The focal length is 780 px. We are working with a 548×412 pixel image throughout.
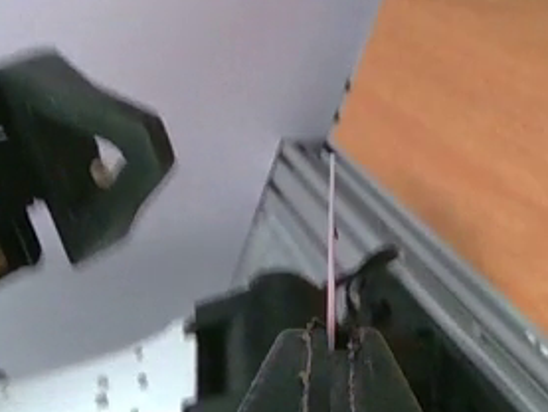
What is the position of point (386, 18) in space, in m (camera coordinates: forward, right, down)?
(0.625, 0.093, -0.154)

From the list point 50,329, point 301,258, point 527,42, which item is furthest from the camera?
point 50,329

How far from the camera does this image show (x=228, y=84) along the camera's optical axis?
70.5 centimetres

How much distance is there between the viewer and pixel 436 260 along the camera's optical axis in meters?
0.518

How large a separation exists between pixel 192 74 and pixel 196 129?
0.054 m

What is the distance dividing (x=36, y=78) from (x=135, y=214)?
5.2 centimetres

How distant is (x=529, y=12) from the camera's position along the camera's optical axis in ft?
1.527

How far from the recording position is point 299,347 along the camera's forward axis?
8.7 cm

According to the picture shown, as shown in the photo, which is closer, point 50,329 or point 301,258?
point 301,258

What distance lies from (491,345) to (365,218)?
0.172 metres

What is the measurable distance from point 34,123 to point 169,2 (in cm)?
44.8

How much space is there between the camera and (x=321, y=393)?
79mm

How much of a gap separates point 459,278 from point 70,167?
12.47 inches

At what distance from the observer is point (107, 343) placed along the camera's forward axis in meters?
0.786

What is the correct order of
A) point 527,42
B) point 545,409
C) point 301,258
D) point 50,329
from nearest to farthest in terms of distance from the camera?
point 545,409, point 527,42, point 301,258, point 50,329

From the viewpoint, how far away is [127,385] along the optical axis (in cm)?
45.6

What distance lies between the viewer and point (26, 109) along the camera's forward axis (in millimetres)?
232

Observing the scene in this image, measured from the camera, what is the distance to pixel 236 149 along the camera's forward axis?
0.738 m

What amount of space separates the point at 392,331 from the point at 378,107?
183 mm

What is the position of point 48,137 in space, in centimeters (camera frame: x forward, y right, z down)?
(23.5, -6.7, -2.1)

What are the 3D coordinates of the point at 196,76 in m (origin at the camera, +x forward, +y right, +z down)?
(0.692, -0.068, -0.116)
